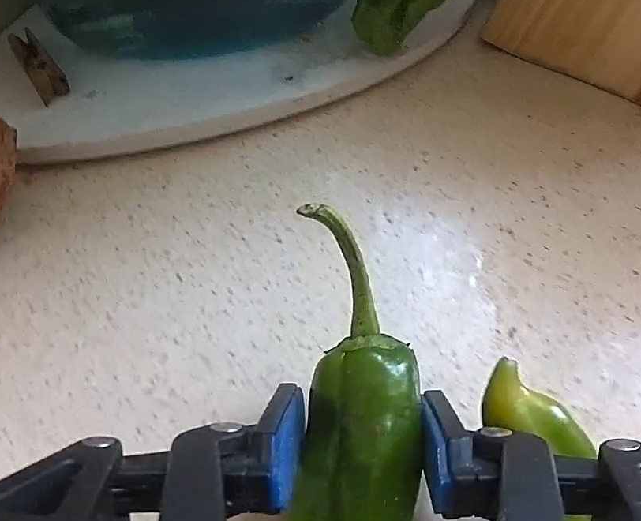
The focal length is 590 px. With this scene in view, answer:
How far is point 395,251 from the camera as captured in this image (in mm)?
211

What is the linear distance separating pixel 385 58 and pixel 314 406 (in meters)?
0.185

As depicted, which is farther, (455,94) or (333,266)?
(455,94)

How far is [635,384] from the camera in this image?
0.589ft

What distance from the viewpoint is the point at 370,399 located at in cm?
12.6

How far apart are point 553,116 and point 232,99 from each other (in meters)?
0.151

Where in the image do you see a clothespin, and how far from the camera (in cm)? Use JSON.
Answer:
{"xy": [41, 73], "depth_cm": 23.3}

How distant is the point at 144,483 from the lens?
0.089 meters

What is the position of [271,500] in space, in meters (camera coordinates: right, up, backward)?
(-0.009, -0.041, -0.096)

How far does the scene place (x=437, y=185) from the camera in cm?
23.2

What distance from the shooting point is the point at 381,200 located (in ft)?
0.741

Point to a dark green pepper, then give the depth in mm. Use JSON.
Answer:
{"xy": [361, 429], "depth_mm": 125}

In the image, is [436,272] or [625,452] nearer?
[625,452]

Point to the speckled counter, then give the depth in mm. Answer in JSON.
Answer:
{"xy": [199, 286], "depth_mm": 199}

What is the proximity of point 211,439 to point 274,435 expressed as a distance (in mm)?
13

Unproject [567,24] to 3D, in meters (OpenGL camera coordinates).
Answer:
(0.123, 0.120, -0.264)

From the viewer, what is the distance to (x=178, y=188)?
0.226 m

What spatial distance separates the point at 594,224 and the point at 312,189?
0.115 m

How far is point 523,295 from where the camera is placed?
0.201 metres

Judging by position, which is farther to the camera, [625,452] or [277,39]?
[277,39]
